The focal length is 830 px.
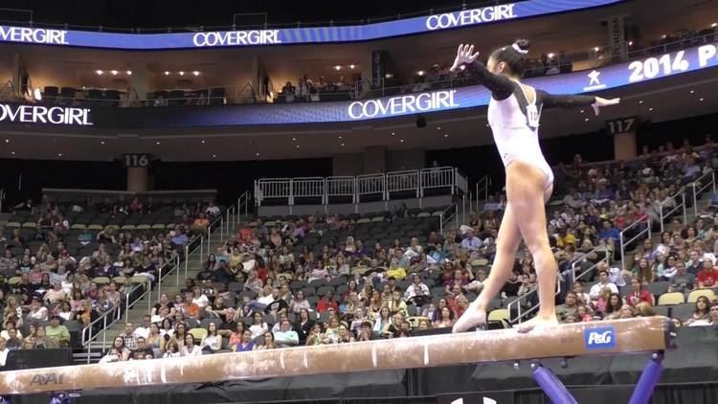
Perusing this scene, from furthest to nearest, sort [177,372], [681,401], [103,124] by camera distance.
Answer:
[103,124] > [681,401] > [177,372]

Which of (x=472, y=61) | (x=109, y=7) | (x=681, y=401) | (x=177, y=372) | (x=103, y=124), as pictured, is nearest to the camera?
(x=472, y=61)

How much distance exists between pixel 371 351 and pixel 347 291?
32.0ft

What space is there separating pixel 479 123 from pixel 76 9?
42.3 feet

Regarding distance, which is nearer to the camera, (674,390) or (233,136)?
(674,390)

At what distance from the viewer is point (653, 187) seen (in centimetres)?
1655

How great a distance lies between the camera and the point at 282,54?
24344mm

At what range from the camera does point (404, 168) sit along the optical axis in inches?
949

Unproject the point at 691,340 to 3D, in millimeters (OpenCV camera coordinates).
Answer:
(3080, 1281, 7680)

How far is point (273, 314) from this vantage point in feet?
43.8

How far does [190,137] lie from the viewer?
906 inches

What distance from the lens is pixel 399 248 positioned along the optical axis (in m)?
16.7

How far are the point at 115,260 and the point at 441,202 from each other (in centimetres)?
800

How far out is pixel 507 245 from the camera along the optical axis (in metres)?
4.59

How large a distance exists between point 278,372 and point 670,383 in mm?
3913

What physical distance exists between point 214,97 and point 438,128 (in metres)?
6.13

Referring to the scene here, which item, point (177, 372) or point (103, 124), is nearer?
point (177, 372)

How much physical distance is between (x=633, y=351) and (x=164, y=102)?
19585 mm

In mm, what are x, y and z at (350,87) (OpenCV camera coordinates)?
(-220, -3097, 22453)

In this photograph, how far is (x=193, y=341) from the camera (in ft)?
39.6

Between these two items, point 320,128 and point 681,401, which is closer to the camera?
point 681,401

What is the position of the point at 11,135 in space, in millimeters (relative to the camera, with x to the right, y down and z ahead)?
(-9362, -1790, 22312)

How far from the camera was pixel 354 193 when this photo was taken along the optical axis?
22281 mm
